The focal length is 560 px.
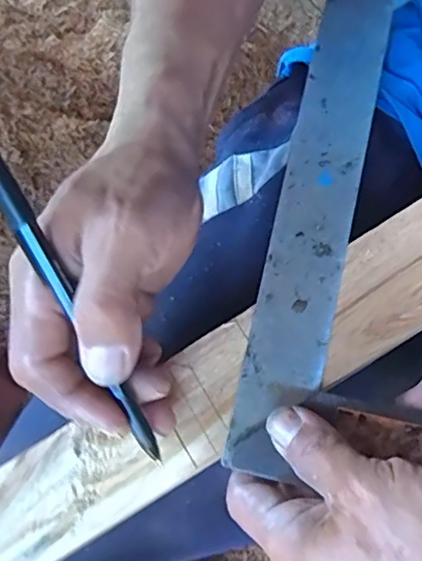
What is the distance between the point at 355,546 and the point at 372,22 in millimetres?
257

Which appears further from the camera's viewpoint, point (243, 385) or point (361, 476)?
point (243, 385)

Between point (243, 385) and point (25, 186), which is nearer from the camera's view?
point (243, 385)

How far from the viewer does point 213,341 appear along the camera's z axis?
264 millimetres

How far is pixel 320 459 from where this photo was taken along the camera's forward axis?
209 millimetres

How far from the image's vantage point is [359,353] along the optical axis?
251 millimetres

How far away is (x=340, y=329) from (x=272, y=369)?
3.6cm

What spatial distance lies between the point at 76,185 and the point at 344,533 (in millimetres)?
157

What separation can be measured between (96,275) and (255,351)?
0.294ft

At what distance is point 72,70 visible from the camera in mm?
821

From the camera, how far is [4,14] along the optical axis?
0.938 metres

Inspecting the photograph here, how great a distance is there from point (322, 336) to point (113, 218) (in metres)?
0.111

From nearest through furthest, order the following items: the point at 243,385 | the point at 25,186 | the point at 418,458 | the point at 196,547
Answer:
1. the point at 418,458
2. the point at 243,385
3. the point at 196,547
4. the point at 25,186

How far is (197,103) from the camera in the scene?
0.261 metres

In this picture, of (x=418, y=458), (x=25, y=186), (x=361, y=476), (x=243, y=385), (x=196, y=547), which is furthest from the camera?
(x=25, y=186)

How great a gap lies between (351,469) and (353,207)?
0.127 metres

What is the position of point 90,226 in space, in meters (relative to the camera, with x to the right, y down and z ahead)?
(-0.044, -0.020, 0.206)

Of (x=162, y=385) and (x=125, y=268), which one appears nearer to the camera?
(x=125, y=268)

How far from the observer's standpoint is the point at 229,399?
0.839ft

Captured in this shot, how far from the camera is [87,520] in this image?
0.253 meters

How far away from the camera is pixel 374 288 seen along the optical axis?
0.257 meters

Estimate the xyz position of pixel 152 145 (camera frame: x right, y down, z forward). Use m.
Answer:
(-0.024, -0.056, 0.233)

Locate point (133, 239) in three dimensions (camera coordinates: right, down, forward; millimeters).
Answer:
(-28, -15, 205)
